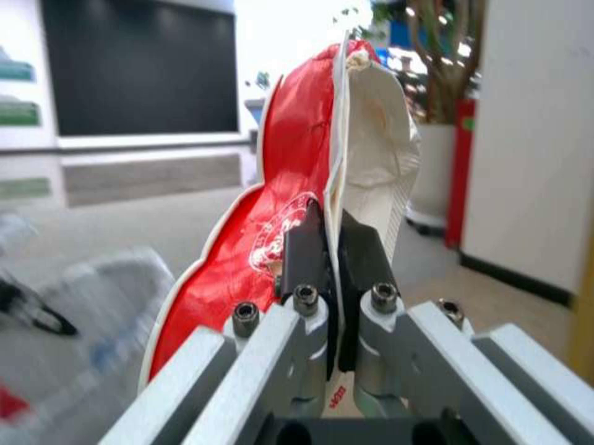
| camera proximity pixel x=440, y=275 vs pixel x=526, y=144 | pixel x=526, y=144 |
| pixel x=437, y=265 range from camera | 143.7 cm |
| depth to pixel x=528, y=229 | 117.1 cm |
| direct distance pixel x=550, y=145–pixel x=528, y=229 | 24.5 cm |
| sensor-to-pixel x=554, y=312 distance | 107.1 cm |
| depth to pixel x=516, y=207 | 120.0 cm |
